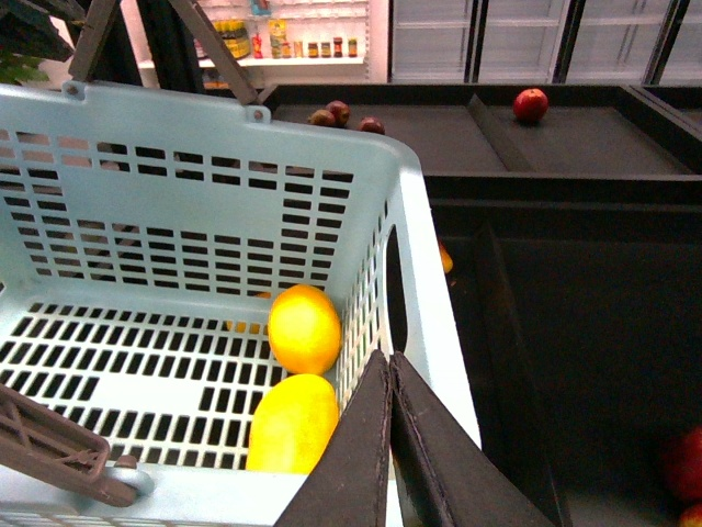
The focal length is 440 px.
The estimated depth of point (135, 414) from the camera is 14.0 inches.
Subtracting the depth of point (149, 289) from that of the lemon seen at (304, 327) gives -2.3 inches.
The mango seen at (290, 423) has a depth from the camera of 12.1 inches.
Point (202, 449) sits 13.0 inches from the camera.
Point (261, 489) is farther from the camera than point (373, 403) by 2.5 inches.
